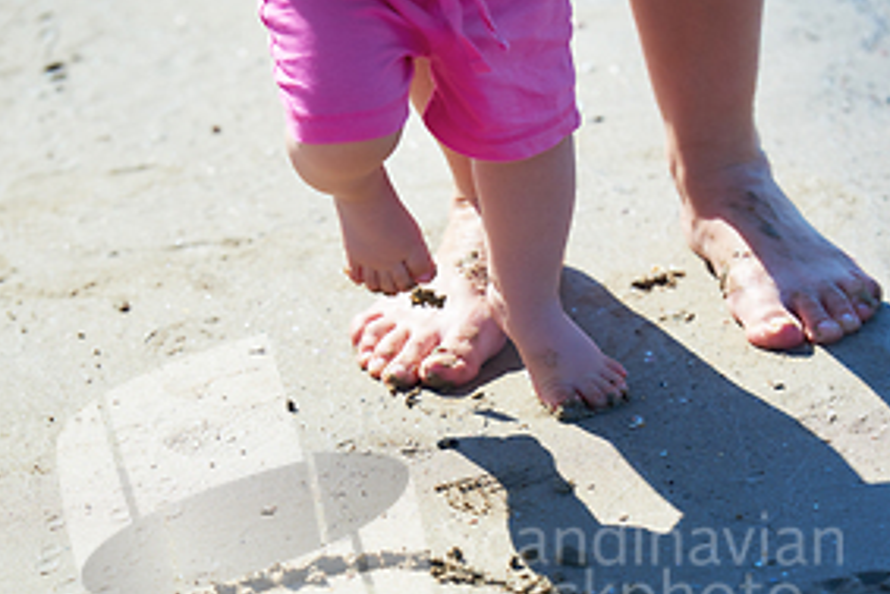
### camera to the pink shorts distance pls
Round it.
Around 146 cm.

